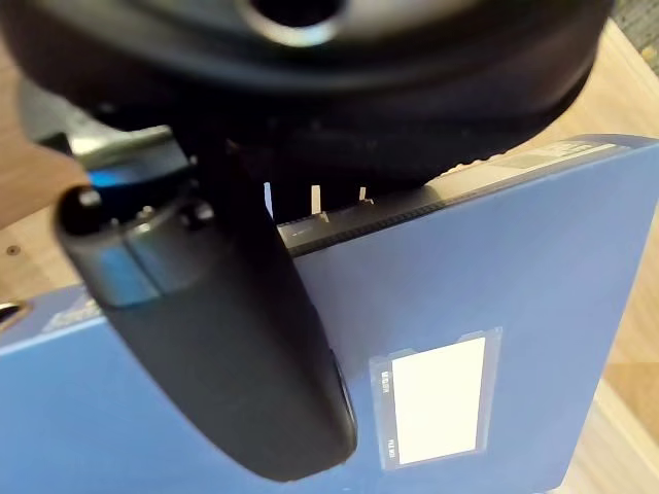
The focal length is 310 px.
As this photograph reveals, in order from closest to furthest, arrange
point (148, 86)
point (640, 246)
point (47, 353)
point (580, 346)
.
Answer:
point (148, 86) → point (47, 353) → point (640, 246) → point (580, 346)

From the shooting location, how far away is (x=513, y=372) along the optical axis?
12.7cm

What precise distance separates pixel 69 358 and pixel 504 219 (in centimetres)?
12.6

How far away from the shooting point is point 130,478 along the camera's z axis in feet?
0.40

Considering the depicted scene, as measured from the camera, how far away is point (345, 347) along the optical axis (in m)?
0.10

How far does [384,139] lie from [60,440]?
13.8 centimetres

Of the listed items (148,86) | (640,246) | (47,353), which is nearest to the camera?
(148,86)

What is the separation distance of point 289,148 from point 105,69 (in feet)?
0.10

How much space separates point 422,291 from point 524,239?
3.4 cm

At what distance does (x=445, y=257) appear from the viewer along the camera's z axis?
9.1 cm

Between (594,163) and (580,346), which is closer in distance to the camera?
(594,163)

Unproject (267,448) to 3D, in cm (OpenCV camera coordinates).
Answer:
(-1.7, 4.9, 7.7)

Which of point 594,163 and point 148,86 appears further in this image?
point 594,163

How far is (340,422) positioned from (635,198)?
0.361ft

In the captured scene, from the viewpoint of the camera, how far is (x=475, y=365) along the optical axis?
121mm

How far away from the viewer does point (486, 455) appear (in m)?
0.15

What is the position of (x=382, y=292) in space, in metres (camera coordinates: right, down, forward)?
(0.014, 0.013, 0.094)

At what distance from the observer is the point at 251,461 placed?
7.8 centimetres

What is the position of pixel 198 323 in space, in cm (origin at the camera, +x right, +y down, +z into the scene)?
(-2.5, 1.4, 5.8)

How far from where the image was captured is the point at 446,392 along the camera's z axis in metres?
0.13

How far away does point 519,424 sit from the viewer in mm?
149

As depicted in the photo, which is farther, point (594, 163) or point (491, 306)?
point (491, 306)
